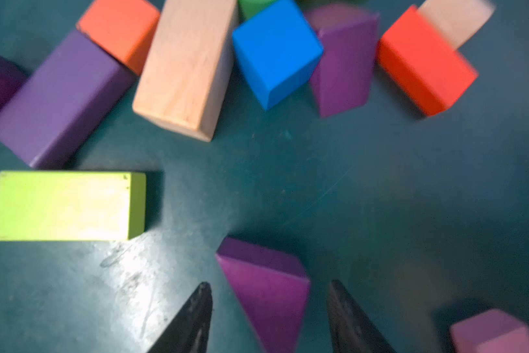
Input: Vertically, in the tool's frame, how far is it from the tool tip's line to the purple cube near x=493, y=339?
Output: 0.028 meters down
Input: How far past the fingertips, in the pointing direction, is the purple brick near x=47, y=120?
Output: 0.041 meters
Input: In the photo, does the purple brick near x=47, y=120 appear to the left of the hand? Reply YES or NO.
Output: YES
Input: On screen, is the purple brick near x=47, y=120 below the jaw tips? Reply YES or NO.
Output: NO
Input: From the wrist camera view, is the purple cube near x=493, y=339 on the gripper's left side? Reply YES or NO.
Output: NO
